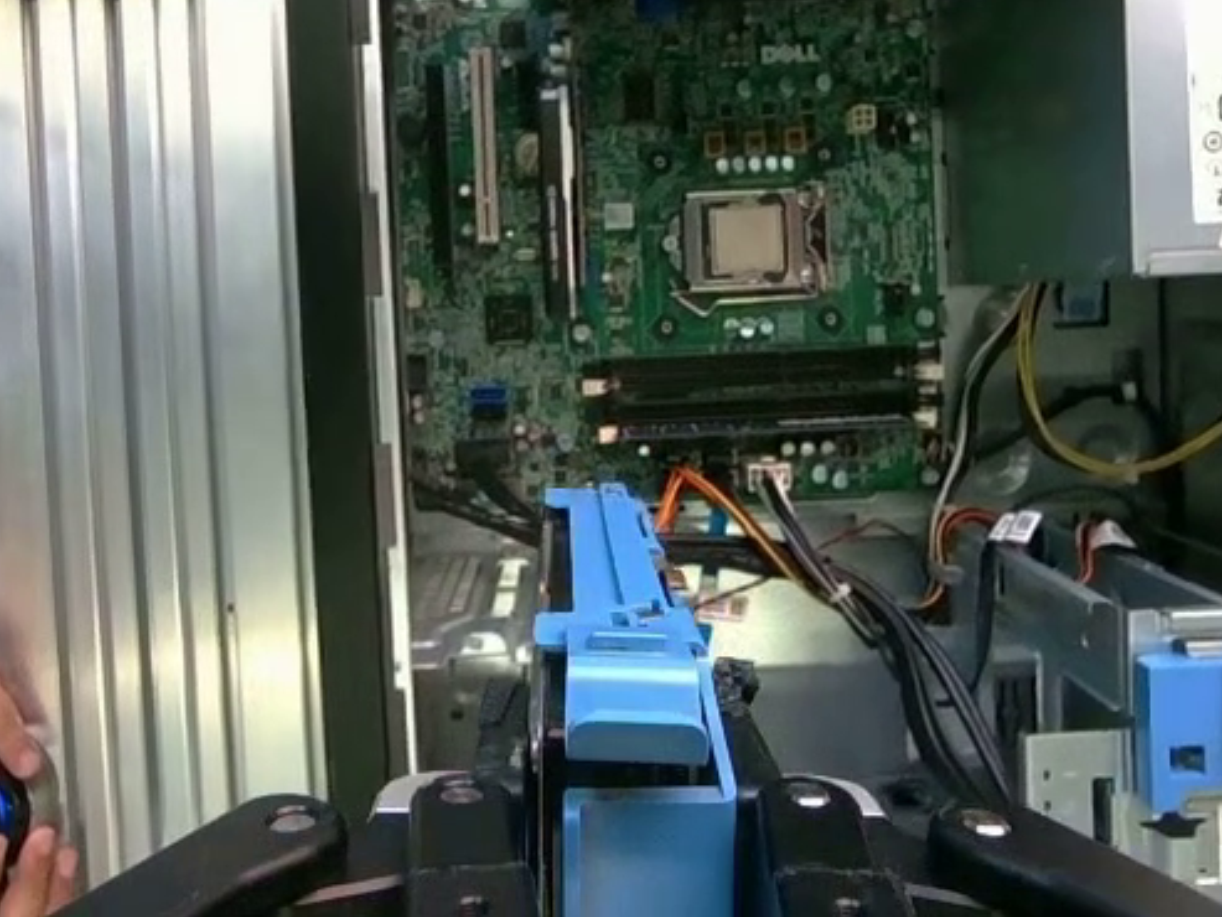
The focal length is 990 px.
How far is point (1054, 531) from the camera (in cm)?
43.3
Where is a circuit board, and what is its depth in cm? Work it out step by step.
Position in the image: (744, 144)
Endpoints: (664, 21), (664, 459)
Apparent span = 459 - 21 = 438 px
Actual span: about 19.8 cm
Depth = focal length * actual span / apparent span = 990 * 19.8 / 438 = 44.8 cm
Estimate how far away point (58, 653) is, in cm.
47.3
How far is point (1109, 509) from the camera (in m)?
0.428
